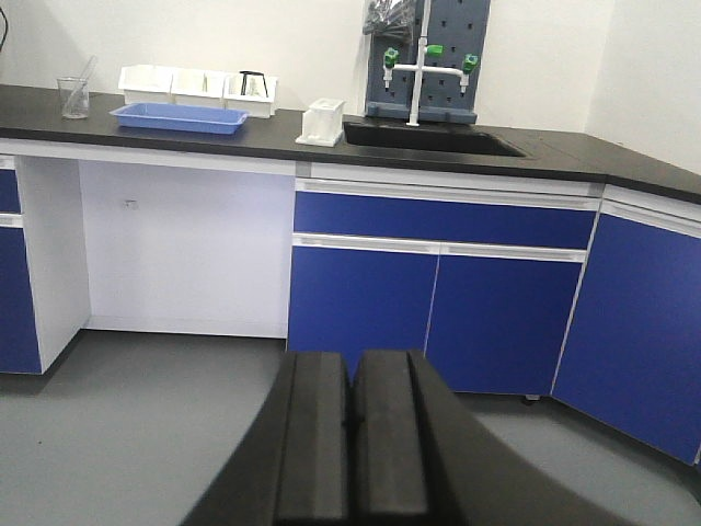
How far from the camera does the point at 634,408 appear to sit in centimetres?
145.3

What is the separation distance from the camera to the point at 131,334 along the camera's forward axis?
188.9 centimetres

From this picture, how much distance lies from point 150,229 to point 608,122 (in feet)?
5.214

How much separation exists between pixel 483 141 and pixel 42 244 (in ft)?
4.475

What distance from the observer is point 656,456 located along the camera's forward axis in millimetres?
1503

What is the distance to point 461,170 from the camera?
1329mm

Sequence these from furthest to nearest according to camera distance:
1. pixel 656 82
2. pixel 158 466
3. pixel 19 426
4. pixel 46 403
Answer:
pixel 656 82
pixel 46 403
pixel 19 426
pixel 158 466

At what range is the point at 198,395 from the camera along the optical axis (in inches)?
63.44

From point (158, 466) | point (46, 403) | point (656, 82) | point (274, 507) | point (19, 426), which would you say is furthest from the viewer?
point (656, 82)

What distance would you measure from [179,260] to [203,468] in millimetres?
696

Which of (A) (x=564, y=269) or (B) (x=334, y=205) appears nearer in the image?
(B) (x=334, y=205)

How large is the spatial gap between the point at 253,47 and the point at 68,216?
83.6 cm

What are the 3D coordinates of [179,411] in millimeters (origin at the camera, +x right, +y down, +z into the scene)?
(-485, 458, 1536)

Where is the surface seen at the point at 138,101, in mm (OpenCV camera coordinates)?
(-664, -462, 1699)

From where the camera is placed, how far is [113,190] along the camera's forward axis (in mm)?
1690

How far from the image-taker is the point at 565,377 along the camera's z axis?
1.566 m

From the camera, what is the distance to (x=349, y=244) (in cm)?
141.3

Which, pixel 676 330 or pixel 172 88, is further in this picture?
pixel 172 88

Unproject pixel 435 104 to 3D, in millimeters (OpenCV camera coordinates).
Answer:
(303, -522, 1959)

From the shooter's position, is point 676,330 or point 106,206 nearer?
point 676,330

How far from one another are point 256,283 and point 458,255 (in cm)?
72.2

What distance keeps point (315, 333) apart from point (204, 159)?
1.824ft

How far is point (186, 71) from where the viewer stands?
70.44 inches
